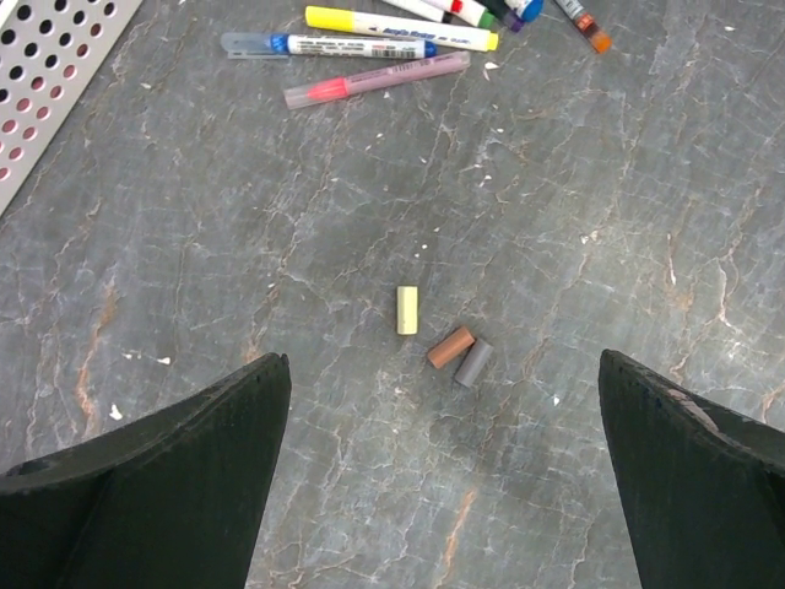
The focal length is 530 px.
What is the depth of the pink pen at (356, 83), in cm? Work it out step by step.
Real span ≈ 11.8 cm
Edge pixels: (286, 100), (469, 58)
Span in pixels = √((469 - 286)² + (100 - 58)²) = 188 px
Distance = focal length · real span / span in pixels = 530 · 11.8 / 188 = 33.3 cm
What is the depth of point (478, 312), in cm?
34.5
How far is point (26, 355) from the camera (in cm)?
34.2
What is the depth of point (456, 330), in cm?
33.9
